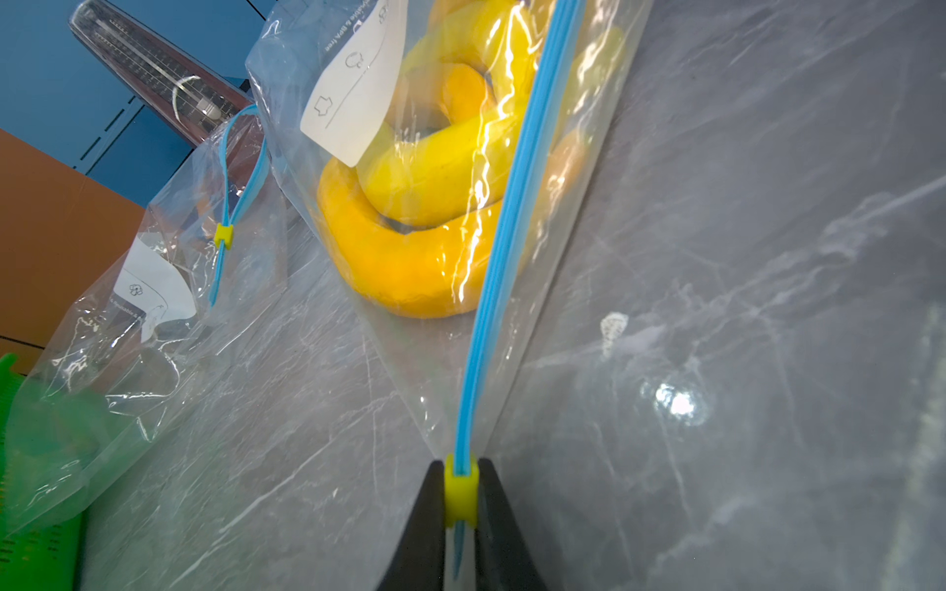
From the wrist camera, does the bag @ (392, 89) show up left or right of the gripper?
left
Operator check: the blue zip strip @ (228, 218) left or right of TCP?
left
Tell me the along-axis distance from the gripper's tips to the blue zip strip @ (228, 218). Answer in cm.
15.4 centimeters
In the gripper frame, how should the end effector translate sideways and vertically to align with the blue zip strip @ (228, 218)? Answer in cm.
left 15.6 centimeters; up 2.8 centimeters
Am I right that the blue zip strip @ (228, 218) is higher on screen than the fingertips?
yes
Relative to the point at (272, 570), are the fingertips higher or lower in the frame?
higher
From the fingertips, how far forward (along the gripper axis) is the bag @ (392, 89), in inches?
4.1 inches
